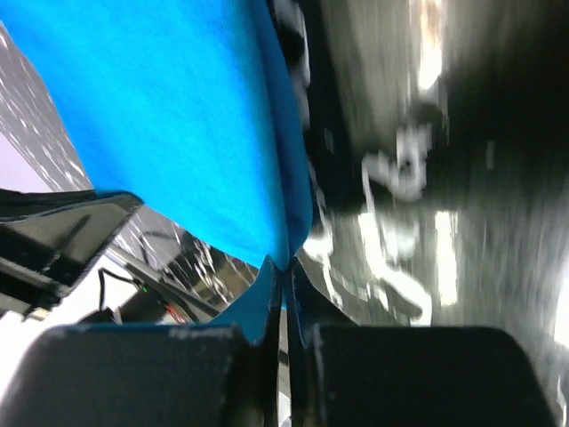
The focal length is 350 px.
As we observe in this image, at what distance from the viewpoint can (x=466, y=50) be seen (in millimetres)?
74

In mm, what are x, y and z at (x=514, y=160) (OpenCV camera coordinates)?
(54, -14, 83)

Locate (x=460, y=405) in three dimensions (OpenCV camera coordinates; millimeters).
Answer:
(15, 16, 30)

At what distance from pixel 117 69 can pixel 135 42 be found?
28 mm

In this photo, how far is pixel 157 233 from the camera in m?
0.35

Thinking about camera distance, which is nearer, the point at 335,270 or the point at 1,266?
the point at 335,270

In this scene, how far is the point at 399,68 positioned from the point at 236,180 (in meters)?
0.08

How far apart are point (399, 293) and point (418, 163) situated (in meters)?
0.07

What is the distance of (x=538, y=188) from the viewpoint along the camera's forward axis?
0.273 ft

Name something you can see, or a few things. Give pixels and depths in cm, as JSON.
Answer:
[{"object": "cloth", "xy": [169, 116], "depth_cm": 15.3}]

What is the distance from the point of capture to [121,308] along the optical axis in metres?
0.55

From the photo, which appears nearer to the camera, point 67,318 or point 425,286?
point 425,286

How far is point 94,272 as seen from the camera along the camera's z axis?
780 millimetres

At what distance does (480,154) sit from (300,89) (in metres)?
0.06

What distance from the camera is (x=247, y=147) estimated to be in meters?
0.13

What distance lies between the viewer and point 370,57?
3.50 inches

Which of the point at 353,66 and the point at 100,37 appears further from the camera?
the point at 100,37

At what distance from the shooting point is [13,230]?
0.22 m
